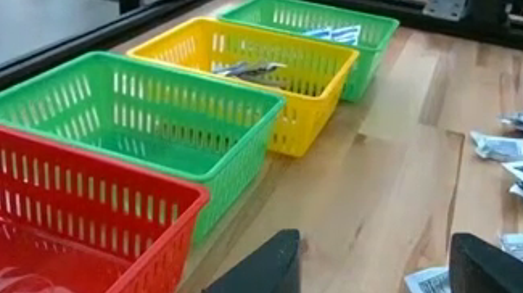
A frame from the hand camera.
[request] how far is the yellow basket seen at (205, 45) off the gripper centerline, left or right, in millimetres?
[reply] 130 mm left.
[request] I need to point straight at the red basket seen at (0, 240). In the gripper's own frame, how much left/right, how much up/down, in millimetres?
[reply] 193 mm left, 82 mm down.
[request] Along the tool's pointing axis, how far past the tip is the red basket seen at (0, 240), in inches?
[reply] 6.1 in.
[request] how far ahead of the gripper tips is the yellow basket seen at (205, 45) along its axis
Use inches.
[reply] 15.5 in.
